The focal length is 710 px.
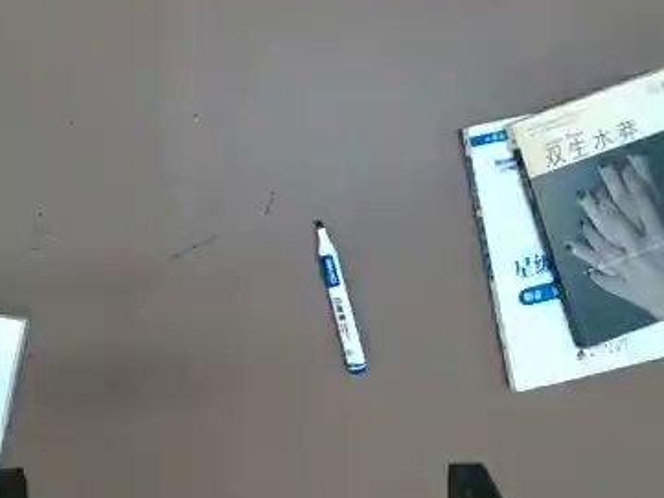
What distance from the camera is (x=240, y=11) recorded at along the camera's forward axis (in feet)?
1.943

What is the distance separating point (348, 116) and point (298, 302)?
0.546ft

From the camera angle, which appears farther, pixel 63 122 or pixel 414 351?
pixel 414 351

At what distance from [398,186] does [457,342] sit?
149mm

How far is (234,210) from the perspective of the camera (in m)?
0.606

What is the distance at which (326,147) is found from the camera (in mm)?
613

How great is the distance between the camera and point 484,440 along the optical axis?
0.657 metres

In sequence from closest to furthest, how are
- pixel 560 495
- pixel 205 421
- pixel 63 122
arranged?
pixel 63 122, pixel 205 421, pixel 560 495

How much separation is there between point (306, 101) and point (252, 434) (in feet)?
0.961

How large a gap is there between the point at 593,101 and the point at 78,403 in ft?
1.675

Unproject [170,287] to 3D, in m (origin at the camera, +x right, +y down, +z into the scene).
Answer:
(-0.139, 0.033, 0.604)

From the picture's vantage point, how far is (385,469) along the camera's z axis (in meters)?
0.646

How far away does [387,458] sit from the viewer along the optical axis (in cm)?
64.5

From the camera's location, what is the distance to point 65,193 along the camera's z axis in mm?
584

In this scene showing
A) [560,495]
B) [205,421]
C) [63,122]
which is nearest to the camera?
[63,122]

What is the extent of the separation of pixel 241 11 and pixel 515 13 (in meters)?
0.240

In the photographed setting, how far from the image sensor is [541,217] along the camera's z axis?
0.625 m

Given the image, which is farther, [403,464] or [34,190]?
[403,464]

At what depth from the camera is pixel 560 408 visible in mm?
665

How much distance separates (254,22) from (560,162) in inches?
11.29

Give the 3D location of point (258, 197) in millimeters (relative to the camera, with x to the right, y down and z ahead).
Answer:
(-64, -44, 608)

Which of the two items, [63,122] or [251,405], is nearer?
[63,122]

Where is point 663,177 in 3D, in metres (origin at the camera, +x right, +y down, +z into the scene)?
(0.285, -0.063, 0.632)
